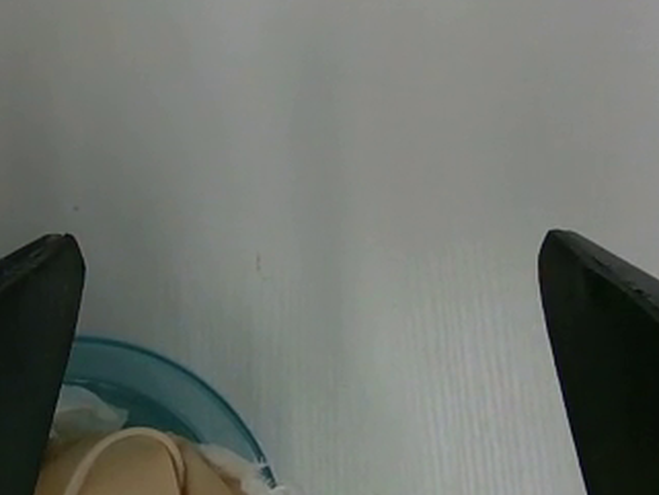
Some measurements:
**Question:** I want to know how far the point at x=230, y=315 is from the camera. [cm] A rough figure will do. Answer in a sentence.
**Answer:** In camera coordinates, the point at x=230, y=315 has a depth of 37 centimetres.

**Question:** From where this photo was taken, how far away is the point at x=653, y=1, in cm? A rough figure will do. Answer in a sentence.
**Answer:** Looking through the camera, the point at x=653, y=1 is about 42 centimetres away.

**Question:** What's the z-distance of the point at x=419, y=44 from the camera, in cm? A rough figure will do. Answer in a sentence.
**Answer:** The estimated depth of the point at x=419, y=44 from the camera is 40 centimetres.

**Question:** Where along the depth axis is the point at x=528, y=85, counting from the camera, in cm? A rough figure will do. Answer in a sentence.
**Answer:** The camera sees the point at x=528, y=85 at a depth of 41 centimetres.

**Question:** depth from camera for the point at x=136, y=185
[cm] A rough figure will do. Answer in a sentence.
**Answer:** From where the picture was taken, the point at x=136, y=185 is about 36 centimetres away.

